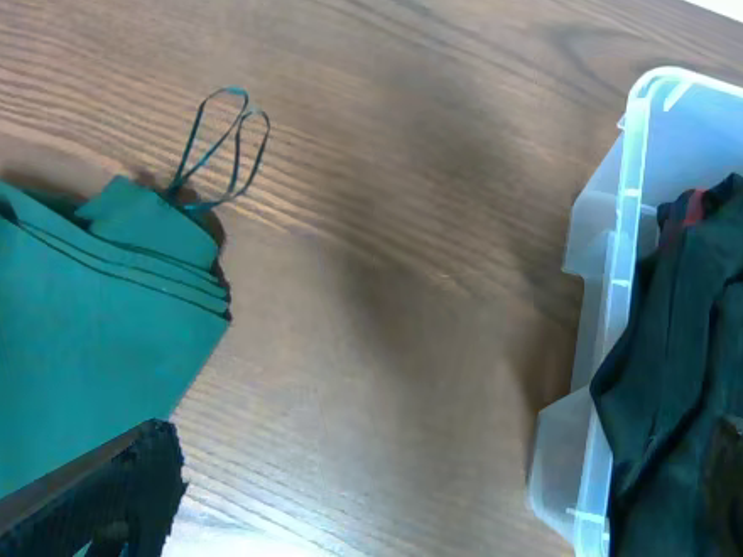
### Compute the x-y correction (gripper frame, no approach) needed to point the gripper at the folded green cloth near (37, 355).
23.2 cm left / 12.3 cm down.

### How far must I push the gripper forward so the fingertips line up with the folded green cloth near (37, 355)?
Approx. 19.1 cm.

